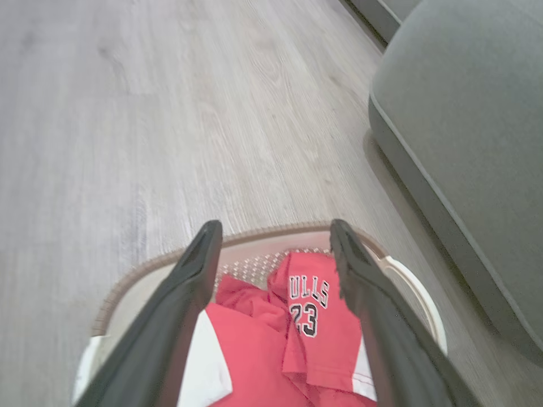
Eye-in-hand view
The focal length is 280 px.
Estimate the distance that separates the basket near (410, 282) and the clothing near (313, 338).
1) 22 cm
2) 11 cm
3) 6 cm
2) 11 cm
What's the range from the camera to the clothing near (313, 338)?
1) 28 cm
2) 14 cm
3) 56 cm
1) 28 cm
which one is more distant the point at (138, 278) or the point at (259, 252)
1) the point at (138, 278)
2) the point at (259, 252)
2) the point at (259, 252)
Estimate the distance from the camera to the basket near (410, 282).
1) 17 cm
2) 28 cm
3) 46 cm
2) 28 cm
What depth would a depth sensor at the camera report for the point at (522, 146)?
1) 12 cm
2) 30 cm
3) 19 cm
2) 30 cm
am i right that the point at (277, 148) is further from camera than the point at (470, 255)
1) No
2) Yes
2) Yes
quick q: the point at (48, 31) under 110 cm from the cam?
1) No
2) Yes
2) Yes
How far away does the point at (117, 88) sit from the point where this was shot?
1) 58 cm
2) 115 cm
1) 58 cm
